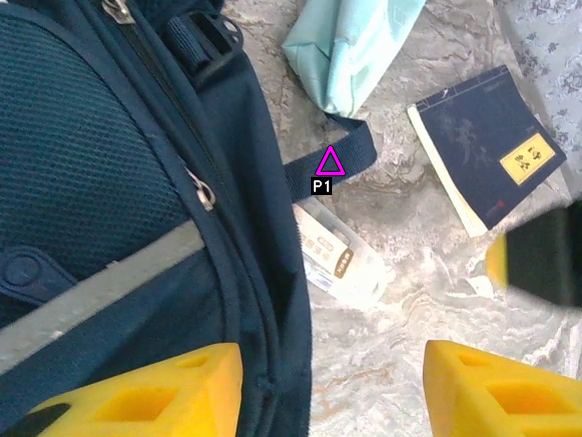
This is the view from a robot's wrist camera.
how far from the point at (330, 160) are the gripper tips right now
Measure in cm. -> 15.4
